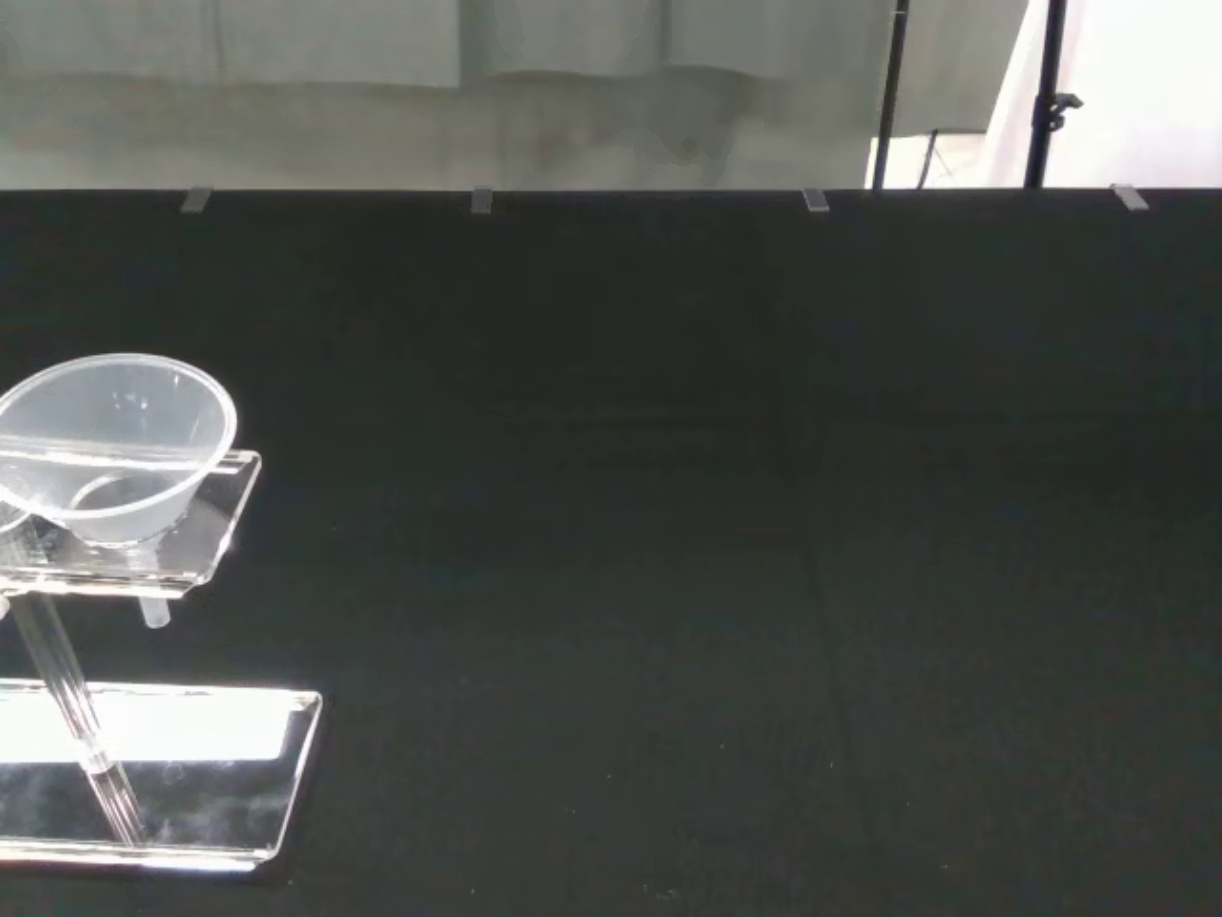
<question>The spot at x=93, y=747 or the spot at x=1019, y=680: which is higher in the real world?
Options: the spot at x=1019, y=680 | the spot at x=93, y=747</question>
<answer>the spot at x=93, y=747</answer>
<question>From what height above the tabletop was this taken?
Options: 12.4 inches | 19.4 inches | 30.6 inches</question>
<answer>19.4 inches</answer>
